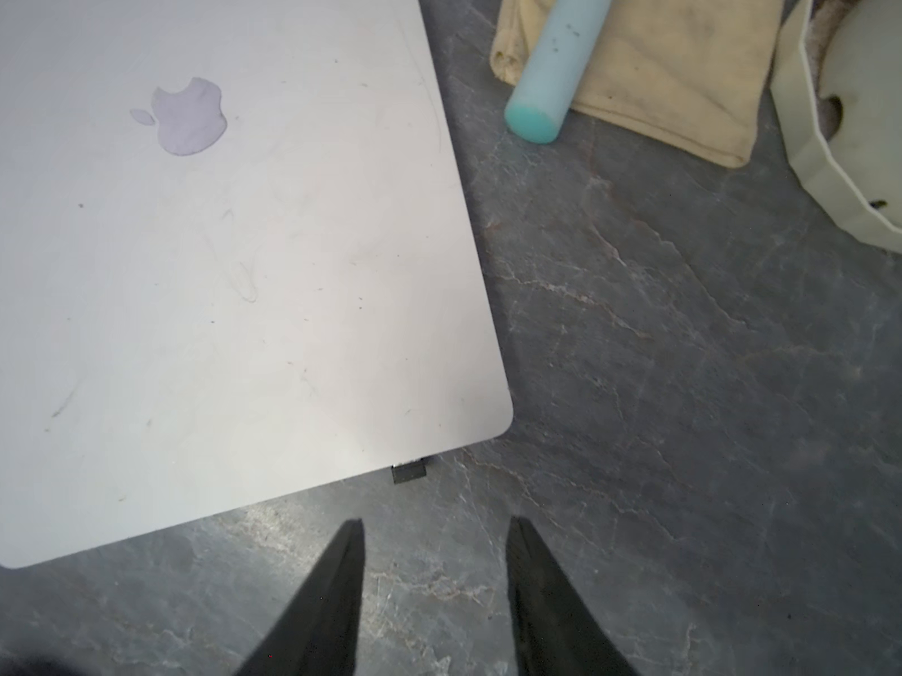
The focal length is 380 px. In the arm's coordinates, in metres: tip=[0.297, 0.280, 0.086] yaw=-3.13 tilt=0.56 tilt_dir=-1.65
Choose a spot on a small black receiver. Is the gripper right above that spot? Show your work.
Small black receiver: at (411, 471)
Going straight down, the gripper lands at: (425, 469)
Offset right in the image ≈ -0.006 m
Offset up in the image ≈ -0.001 m
Image right, in the arm's axes = (cos(yaw), sin(yaw)) = (cos(-3.13), sin(-3.13)) = (-1.000, -0.012)
Image up, in the arm's axes = (-sin(yaw), cos(yaw)) = (0.012, -1.000)
Move = offset right * image right + offset up * image up = -0.006 * (-1.000, -0.012) + (-0.001) * (0.012, -1.000) = (0.006, 0.001) m
Target = tip + move = (0.297, 0.280) + (0.006, 0.001) = (0.303, 0.281) m
Length of the move = sqrt(0.006^2 + 0.001^2) = 0.006 m
Lined up (within 0.02 m)? 0.006 < 0.02, so yes
